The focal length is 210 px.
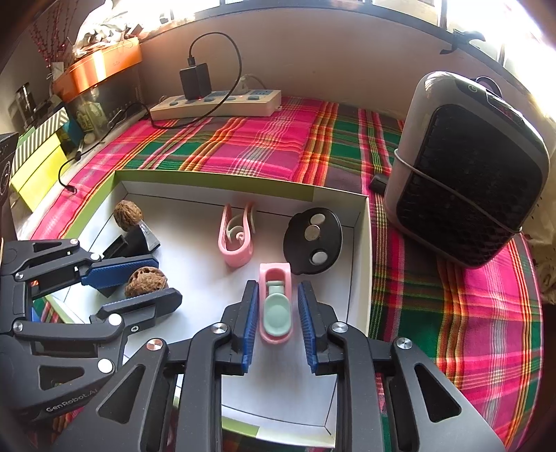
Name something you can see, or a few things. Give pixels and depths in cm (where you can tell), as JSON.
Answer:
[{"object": "orange tin", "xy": [98, 65]}, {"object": "walnut", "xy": [145, 280], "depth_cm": 11.2}, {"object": "black clip-like block", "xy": [133, 241], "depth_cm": 13.2}]

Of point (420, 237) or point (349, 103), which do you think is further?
point (349, 103)

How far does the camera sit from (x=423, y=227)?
129mm

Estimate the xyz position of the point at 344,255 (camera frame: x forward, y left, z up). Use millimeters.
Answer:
(146, -49, -16)

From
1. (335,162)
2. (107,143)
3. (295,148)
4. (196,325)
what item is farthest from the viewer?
(107,143)

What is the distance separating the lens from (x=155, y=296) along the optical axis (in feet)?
0.34

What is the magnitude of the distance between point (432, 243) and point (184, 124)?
0.37 m

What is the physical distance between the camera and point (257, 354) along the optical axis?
11.1 centimetres

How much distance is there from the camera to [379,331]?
0.12 meters

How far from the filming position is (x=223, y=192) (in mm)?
163

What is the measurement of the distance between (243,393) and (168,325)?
0.07 meters

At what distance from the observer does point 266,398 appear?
0.09m

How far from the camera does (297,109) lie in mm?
314

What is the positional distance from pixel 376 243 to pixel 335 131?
0.18 meters

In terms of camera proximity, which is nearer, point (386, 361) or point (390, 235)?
point (386, 361)

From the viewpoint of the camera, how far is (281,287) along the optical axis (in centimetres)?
11.5

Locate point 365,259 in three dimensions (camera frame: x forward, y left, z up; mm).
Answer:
(113, -50, -15)

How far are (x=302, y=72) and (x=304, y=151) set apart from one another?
0.22 m
